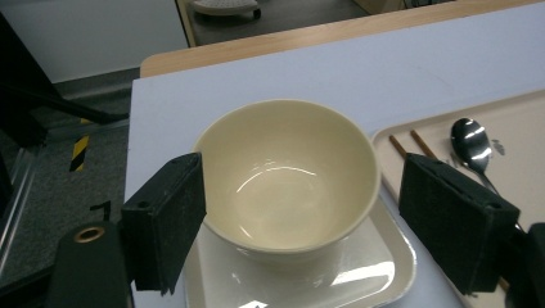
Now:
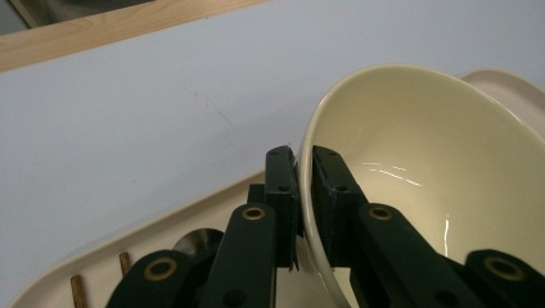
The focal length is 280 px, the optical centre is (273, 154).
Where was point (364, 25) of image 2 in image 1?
[531, 36]
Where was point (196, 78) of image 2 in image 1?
[415, 60]
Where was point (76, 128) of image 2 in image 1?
[352, 78]
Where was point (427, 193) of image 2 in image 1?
out of view
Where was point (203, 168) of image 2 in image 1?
[438, 104]
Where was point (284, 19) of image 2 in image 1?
[465, 31]
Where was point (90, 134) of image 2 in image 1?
[362, 81]
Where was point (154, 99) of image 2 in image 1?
[393, 68]
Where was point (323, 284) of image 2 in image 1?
on the gripper
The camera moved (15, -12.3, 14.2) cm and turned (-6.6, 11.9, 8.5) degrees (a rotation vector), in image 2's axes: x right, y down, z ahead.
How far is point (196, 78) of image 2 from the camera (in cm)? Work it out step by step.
Match in image 1: (415, 60)
Lens distortion: small
With the camera's turn undone = (415, 60) rotated by (6.6, -11.9, -8.5) degrees = (336, 16)
Shift in x = 336 − 196 = 140 px
Pixels from centre = 336 − 273 = 63 px
Depth = (focal length × move right − pixels from centre × move ahead) / shift = (280 × 15 − 63 × 14.2) / 140 = (4200 − 894.6) / 140 = 3305.4 / 140 = 23.6 cm
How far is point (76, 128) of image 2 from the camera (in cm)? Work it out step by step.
Match in image 1: (352, 78)
Lens distortion: small
With the camera's turn undone = (352, 78) rotated by (6.6, -11.9, -8.5) degrees = (279, 38)
Shift in x = 279 − 76 = 203 px
Pixels from centre = 279 − 273 = 6 px
Depth = (focal length × move right − pixels from centre × move ahead) / shift = (280 × 15 − 6 × 14.2) / 203 = (4200 − 85.2) / 203 = 4114.8 / 203 = 20.3 cm
